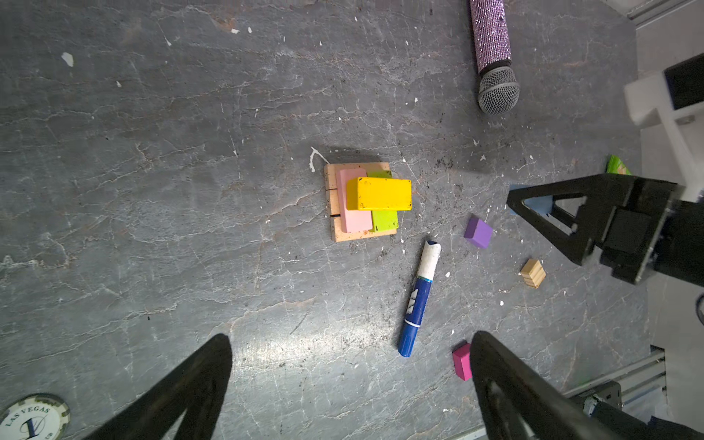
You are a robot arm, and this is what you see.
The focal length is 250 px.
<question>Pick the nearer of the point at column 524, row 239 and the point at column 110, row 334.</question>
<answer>The point at column 110, row 334.</answer>
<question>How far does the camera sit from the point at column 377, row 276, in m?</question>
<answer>0.290 m.</answer>
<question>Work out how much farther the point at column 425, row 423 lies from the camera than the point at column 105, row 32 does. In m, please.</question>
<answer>0.103 m.</answer>
